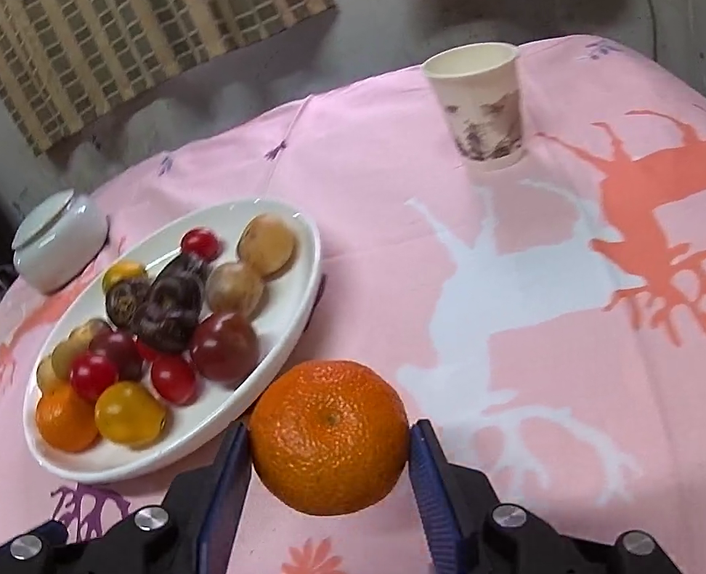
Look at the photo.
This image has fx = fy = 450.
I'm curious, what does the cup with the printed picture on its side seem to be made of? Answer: It seems to be made of paper.
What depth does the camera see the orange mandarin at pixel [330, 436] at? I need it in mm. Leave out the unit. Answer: 108
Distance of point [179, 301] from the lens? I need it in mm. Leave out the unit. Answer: 289
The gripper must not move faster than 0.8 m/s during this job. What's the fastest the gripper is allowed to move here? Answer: The gripper may move at up to 0.8 m/s.
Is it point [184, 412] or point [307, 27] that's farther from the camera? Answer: point [307, 27]
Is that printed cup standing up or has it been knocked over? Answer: The cup is standing upright.
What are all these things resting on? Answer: A table with a pink patterned tablecloth.
